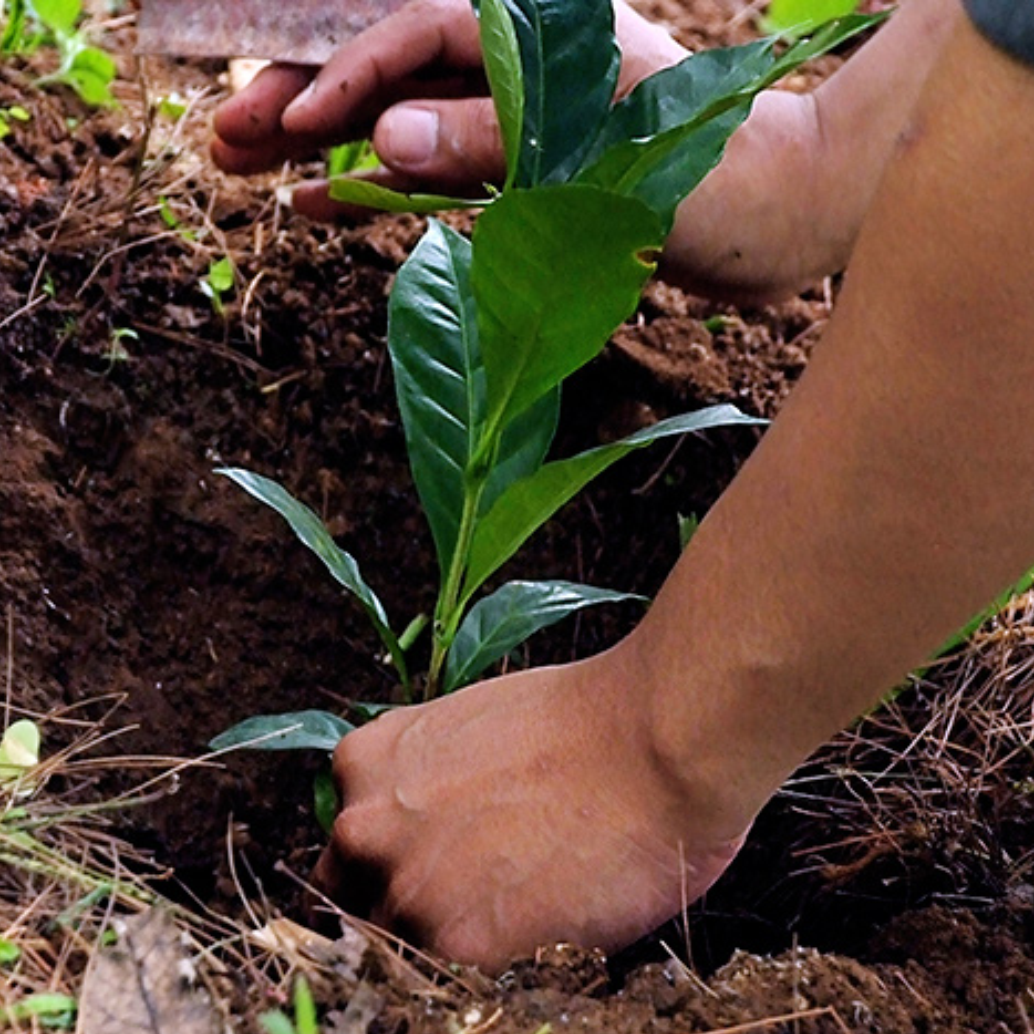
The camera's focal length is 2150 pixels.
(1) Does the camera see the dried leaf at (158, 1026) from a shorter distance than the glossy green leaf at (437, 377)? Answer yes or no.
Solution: yes
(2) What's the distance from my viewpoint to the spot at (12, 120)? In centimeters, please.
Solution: 83.1cm
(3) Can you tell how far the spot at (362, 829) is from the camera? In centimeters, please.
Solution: 62.8cm
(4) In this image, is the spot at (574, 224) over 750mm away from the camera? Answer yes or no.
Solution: no
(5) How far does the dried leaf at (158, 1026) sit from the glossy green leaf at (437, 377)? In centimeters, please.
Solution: 25.3cm
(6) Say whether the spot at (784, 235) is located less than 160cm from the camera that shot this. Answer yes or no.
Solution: yes
